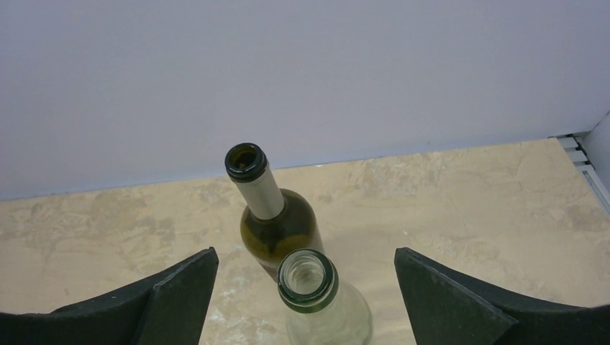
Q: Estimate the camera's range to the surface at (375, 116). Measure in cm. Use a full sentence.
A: The surface at (375, 116) lies at roughly 48.6 centimeters from the camera.
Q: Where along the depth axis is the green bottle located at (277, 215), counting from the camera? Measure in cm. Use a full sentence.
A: Seen from the camera, the green bottle located at (277, 215) lies at a depth of 26.4 centimeters.
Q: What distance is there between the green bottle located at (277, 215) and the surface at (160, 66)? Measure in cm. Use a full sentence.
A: The straight-line distance between the green bottle located at (277, 215) and the surface at (160, 66) is 27.8 centimeters.
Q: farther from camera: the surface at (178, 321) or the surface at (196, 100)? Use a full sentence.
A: Comparing how far the surface at (178, 321) and the surface at (196, 100) are from the camera, the farther is the surface at (196, 100).
